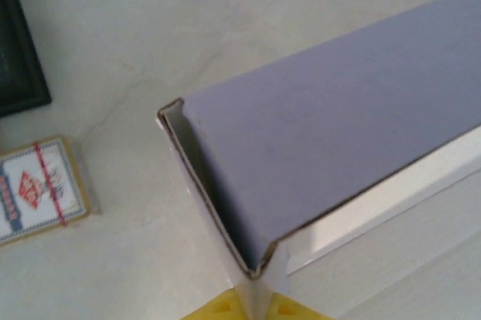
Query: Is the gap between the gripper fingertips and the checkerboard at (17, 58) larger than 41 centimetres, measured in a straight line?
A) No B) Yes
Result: A) No
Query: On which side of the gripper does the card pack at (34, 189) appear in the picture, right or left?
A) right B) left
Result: B) left
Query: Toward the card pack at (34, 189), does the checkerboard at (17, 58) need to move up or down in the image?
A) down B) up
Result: A) down
